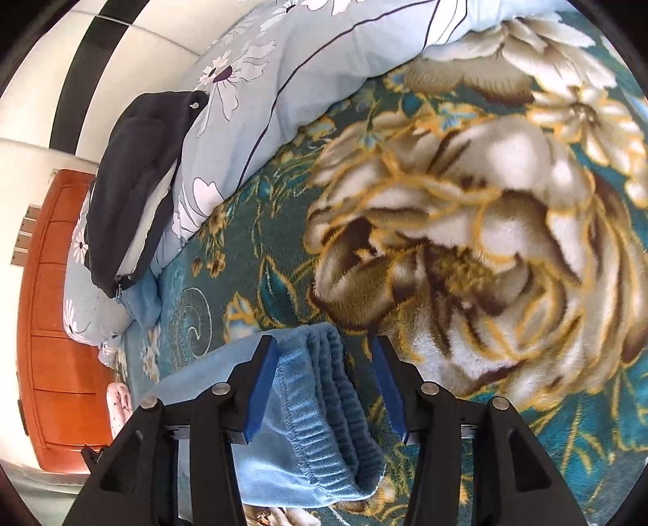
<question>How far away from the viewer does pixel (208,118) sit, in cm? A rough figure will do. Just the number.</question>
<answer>21</answer>
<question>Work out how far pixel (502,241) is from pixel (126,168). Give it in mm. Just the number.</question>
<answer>415</answer>
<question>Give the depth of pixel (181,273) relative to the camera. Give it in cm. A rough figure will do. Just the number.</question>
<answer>31</answer>
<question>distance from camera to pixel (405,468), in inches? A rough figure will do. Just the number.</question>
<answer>4</answer>
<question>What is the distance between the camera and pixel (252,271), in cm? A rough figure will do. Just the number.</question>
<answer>21</answer>
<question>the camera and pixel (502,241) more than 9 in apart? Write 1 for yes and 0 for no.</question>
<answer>0</answer>
